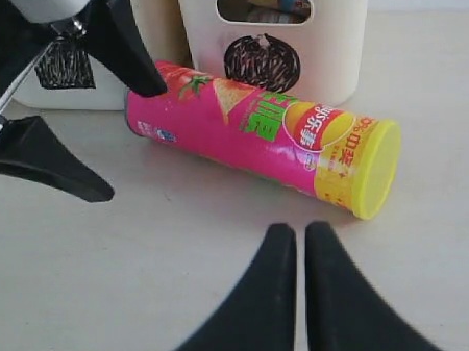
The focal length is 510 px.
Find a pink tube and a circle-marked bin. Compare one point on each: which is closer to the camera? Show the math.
Pink tube: pixel (254, 132), depth ≈ 37.4 cm
Circle-marked bin: pixel (342, 8), depth ≈ 41.3 cm
Comparison: 37.4 < 41.3
Answer: pink tube
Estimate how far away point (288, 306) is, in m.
0.083
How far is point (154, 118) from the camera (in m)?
0.415
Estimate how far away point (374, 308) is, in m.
0.080
